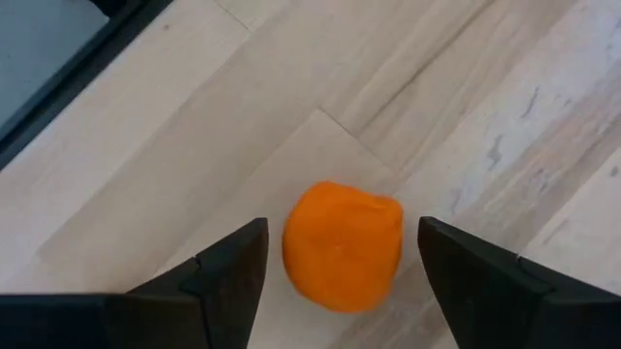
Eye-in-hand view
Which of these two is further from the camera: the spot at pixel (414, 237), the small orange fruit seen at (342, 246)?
the spot at pixel (414, 237)
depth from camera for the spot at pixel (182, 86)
around 139 millimeters
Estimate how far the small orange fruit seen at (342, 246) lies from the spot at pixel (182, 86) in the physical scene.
around 102 millimeters
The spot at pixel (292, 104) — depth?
around 131 millimeters
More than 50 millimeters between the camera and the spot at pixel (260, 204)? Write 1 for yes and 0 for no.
1
